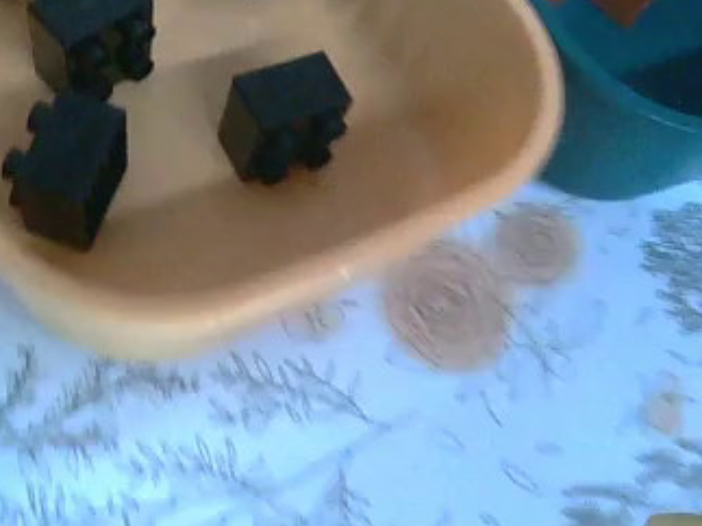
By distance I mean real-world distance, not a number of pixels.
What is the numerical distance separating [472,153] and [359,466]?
0.327 ft

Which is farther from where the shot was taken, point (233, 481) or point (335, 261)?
point (233, 481)

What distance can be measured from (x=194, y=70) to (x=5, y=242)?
0.123m

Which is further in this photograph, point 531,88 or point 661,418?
point 661,418

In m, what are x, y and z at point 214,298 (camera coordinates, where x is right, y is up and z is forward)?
(-0.029, -0.008, 0.179)

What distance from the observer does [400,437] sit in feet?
0.812

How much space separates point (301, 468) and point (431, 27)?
0.464ft

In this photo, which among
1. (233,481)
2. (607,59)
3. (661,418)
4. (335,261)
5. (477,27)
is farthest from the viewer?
(607,59)

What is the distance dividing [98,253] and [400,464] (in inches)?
4.17

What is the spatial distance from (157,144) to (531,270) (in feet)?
0.421

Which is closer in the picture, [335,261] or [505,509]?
[335,261]

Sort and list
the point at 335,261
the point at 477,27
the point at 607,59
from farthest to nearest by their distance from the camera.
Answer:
1. the point at 607,59
2. the point at 477,27
3. the point at 335,261

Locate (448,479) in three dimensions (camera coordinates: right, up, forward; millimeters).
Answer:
(28, -62, 246)

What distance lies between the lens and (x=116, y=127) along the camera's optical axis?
0.225 meters

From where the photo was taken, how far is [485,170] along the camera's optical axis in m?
0.247

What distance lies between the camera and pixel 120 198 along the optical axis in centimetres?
25.1

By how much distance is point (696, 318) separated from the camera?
0.294m

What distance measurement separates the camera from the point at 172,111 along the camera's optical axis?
0.881 feet

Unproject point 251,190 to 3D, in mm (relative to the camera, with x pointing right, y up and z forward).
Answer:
(-31, 23, 264)

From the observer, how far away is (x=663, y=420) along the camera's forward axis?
273 mm

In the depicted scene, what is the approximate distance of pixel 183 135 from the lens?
10.47 inches

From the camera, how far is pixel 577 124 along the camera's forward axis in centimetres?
25.8

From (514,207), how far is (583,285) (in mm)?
35
